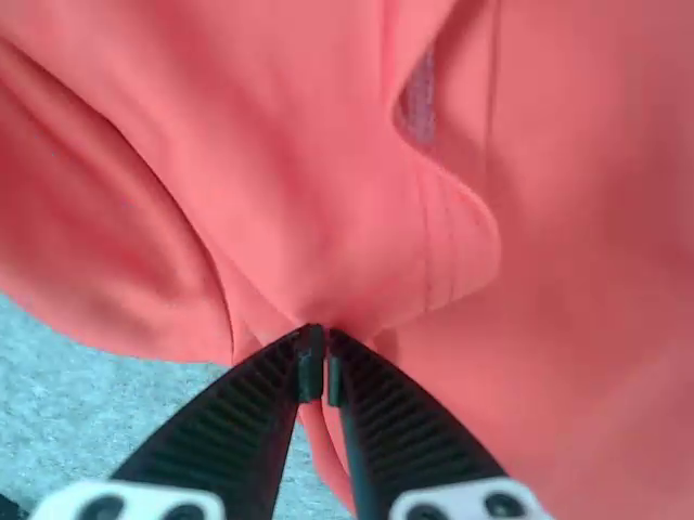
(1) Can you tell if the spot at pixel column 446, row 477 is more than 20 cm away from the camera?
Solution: No
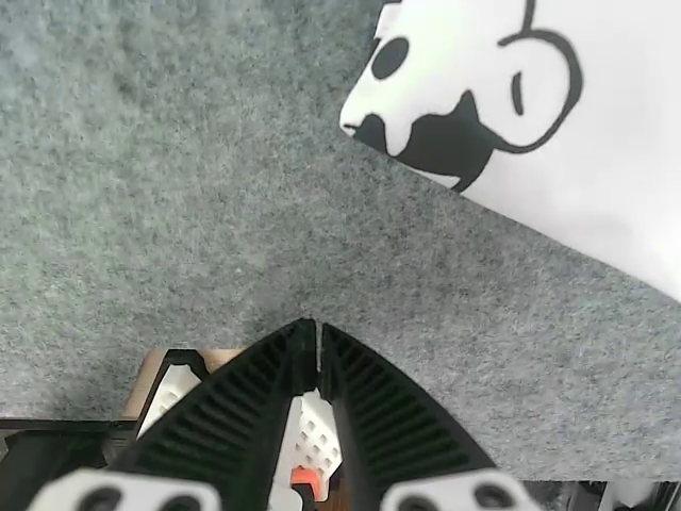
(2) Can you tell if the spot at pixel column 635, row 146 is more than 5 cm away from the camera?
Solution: Yes
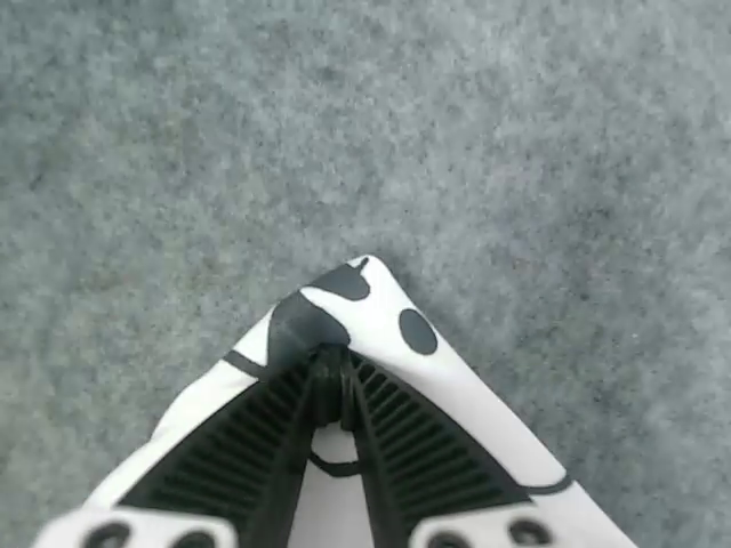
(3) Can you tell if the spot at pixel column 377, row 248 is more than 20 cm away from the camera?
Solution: No
